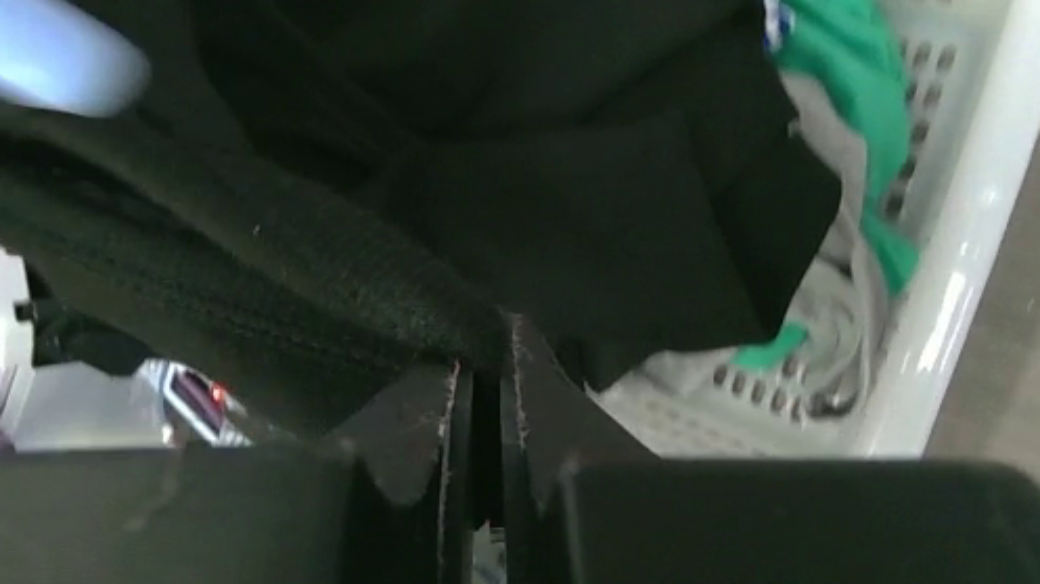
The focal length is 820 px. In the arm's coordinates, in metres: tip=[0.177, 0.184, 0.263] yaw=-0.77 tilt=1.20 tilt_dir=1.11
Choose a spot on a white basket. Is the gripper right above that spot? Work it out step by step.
White basket: pixel (1007, 105)
Going straight down, the gripper lands at: (492, 328)
Gap right in the image ≈ 0.073 m
Gap up in the image ≈ 0.070 m
Image right, in the arm's axes = (cos(yaw), sin(yaw)) = (cos(-0.77), sin(-0.77)) = (0.718, -0.696)
Image up, in the arm's axes = (-sin(yaw), cos(yaw)) = (0.696, 0.718)
Move = gap right * image right + gap up * image up = 0.073 * (0.718, -0.696) + 0.070 * (0.696, 0.718) = (0.101, -0.001) m
Target = tip + move = (0.177, 0.184) + (0.101, -0.001) = (0.278, 0.183) m
Distance to move = sqrt(0.101^2 + (-0.001)^2) = 0.101 m
Lined up (within 0.02 m)? 0.101 >= 0.02, so no
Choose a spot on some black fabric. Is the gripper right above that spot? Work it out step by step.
Black fabric: pixel (463, 105)
Going straight down, the gripper lands at: (492, 328)
Gap right in the image ≈ -0.072 m
Gap up in the image ≈ 0.082 m
Image right, in the arm's axes = (cos(yaw), sin(yaw)) = (cos(-0.77), sin(-0.77)) = (0.718, -0.696)
Image up, in the arm's axes = (-sin(yaw), cos(yaw)) = (0.696, 0.718)
Move = gap right * image right + gap up * image up = -0.072 * (0.718, -0.696) + 0.082 * (0.696, 0.718) = (0.005, 0.109) m
Target = tip + move = (0.177, 0.184) + (0.005, 0.109) = (0.182, 0.293) m
Distance to move = sqrt(0.005^2 + 0.109^2) = 0.109 m
Lined up (within 0.02 m)? 0.109 >= 0.02, so no
